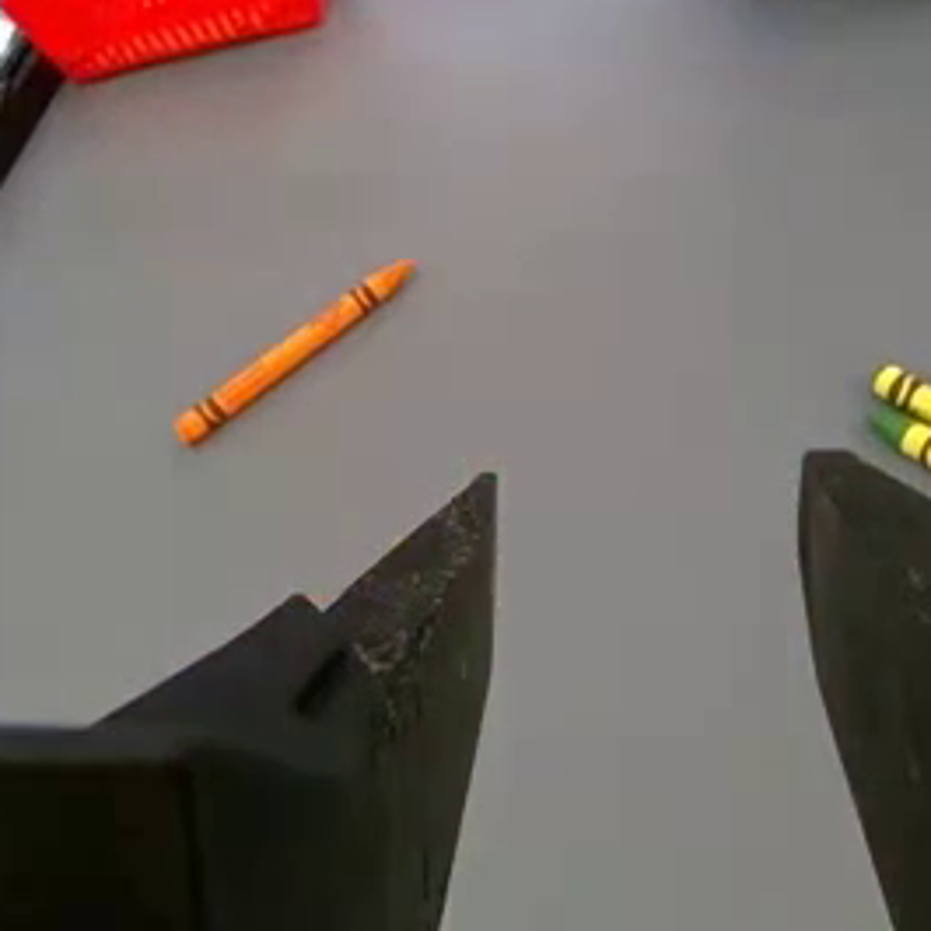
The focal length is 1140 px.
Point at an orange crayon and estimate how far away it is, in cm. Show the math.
Position in the image: (292, 355)
Edge pixels: (180, 437), (413, 263)
Size in the image = sqrt((413 - 180)^2 + (437 - 263)^2) = 291 px
Physical size: about 9.2 cm
Depth = focal length * physical size / size in the image = 1140 * 9.2 / 291 = 36.0 cm
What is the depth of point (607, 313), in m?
0.344
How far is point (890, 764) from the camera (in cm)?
8.1
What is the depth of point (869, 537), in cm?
8.4
